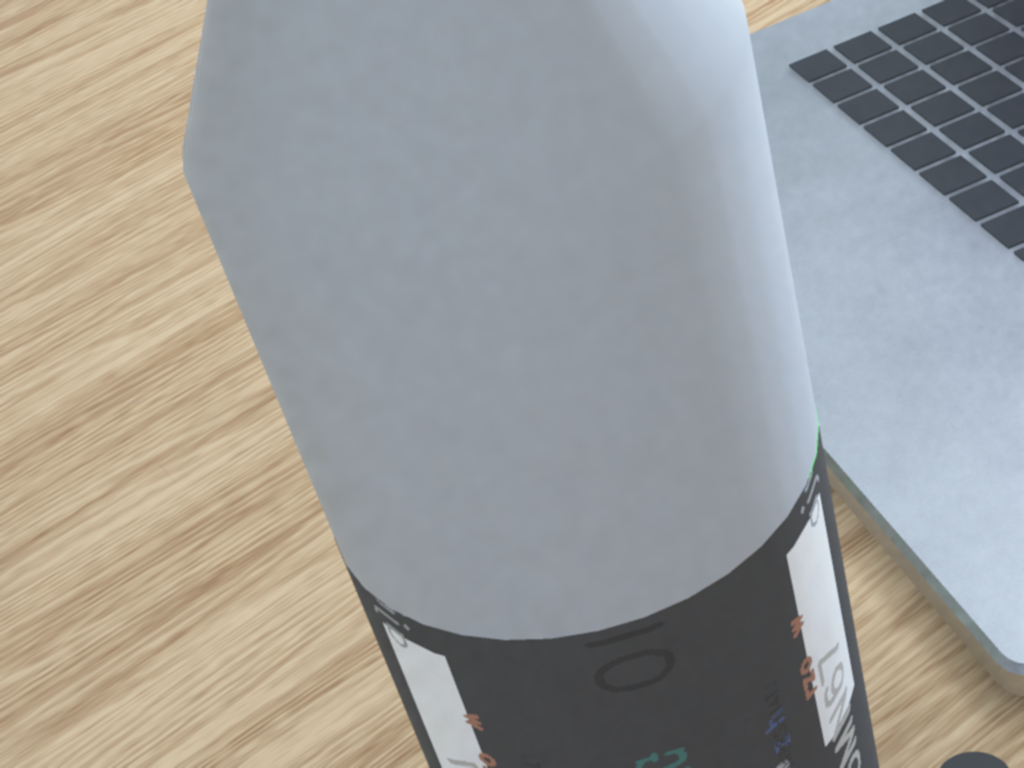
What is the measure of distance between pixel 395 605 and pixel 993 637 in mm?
207

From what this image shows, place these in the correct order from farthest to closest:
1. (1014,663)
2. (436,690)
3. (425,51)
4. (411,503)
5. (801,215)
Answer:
(801,215)
(1014,663)
(436,690)
(411,503)
(425,51)

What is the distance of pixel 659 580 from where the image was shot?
285mm

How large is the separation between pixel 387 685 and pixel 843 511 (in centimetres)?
13.8

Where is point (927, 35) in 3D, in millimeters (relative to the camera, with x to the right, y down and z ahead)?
(155, -130, 681)

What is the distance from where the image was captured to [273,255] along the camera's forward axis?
0.833 ft

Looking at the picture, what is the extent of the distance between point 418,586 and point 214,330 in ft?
1.269

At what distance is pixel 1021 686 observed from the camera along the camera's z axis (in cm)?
44.7

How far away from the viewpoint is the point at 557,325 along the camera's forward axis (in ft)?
0.827

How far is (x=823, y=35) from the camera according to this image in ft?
2.292

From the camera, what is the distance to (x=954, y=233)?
0.583 meters

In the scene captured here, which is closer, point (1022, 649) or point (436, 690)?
point (436, 690)

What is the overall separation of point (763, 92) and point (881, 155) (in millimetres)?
67

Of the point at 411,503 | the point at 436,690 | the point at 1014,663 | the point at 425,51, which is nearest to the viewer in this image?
the point at 425,51

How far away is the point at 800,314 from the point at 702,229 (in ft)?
1.047

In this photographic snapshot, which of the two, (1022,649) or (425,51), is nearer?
(425,51)

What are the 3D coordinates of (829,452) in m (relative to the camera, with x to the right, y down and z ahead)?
(0.090, 0.020, 0.518)

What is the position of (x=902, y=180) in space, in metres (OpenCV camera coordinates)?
(0.131, -0.068, 0.613)

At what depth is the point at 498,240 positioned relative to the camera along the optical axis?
0.242 metres

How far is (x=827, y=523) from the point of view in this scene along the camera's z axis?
0.317 m

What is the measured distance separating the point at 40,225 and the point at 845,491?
390 mm

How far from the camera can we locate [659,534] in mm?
280
